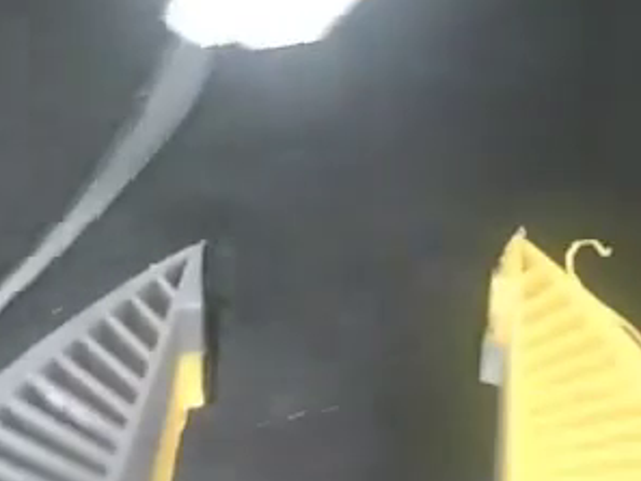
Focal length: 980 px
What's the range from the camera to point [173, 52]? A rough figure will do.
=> About 0.19 m
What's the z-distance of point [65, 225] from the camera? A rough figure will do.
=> About 0.21 m
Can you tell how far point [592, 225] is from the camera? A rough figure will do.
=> About 0.21 m
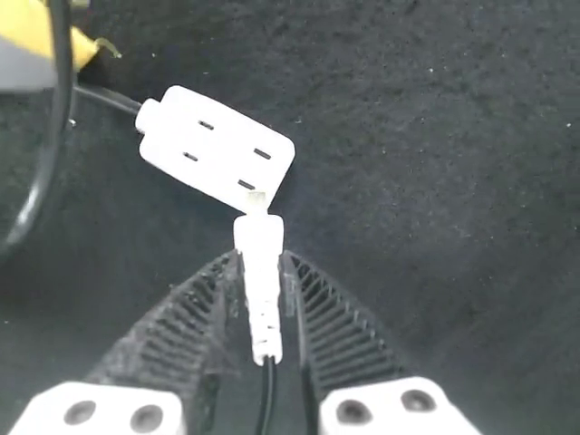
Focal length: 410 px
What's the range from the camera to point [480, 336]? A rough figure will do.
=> About 0.17 m
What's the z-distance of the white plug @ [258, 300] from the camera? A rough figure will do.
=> About 0.13 m
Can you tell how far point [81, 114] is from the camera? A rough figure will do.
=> About 0.16 m
